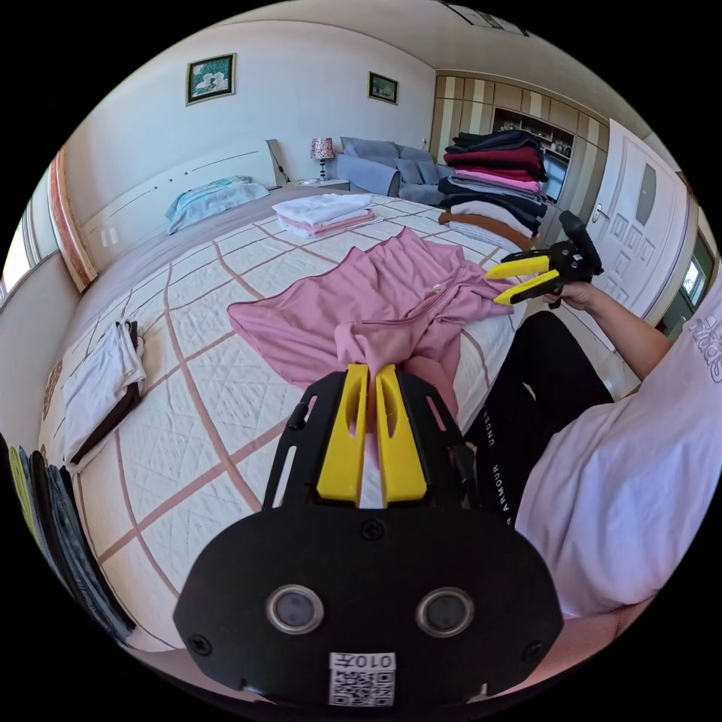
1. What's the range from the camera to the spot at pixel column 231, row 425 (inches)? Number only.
8.6
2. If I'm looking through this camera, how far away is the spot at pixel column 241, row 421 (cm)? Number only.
22.2
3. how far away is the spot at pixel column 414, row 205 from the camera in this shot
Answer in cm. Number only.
86.2
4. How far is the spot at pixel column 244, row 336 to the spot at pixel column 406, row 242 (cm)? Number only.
45.5
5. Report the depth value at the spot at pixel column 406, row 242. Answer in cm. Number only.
49.3
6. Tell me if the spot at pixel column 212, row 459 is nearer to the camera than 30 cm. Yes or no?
Yes.
